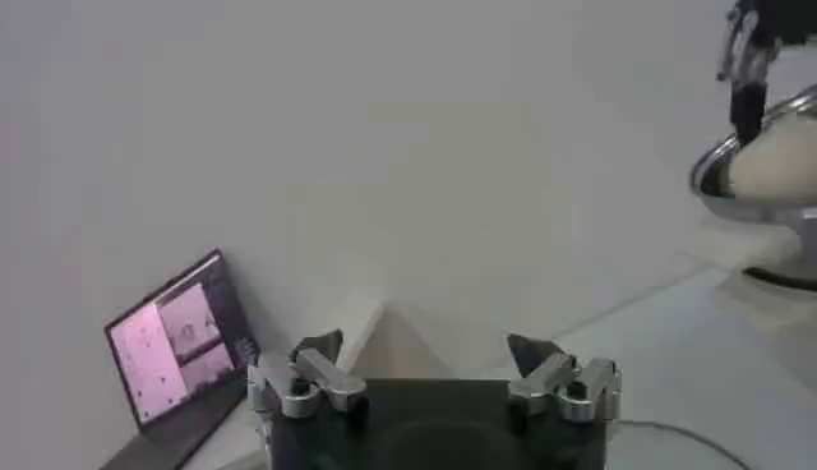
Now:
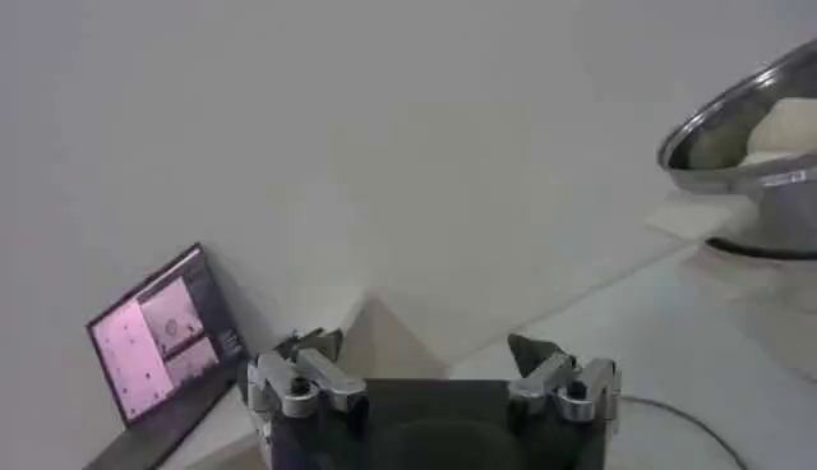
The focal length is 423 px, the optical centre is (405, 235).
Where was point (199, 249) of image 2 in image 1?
[219, 255]
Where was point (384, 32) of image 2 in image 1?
[410, 46]
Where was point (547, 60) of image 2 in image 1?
[572, 77]
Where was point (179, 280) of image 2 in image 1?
[198, 285]
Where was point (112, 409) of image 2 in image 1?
[127, 411]
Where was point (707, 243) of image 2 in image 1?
[745, 272]
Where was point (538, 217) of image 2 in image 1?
[558, 234]
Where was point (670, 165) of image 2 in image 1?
[702, 189]
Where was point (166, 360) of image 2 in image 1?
[182, 365]
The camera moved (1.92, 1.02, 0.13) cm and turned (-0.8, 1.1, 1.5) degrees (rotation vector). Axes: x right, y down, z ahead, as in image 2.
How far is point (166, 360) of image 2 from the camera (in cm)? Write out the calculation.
In image 1: (182, 365)
Lens distortion: small
With the camera's turn undone = (182, 365) rotated by (0.8, -1.1, -1.5) degrees = (176, 366)
Shift in x = 176 - 166 = 10 px
Pixels from centre = 176 - 405 = -229 px
Depth = (focal length * move right - pixels from centre * move ahead) / shift = (423 * 1.92 - (-229) * 0.13) / 10 = (812.16 - (-29.77)) / 10 = 841.93 / 10 = 84.2 cm
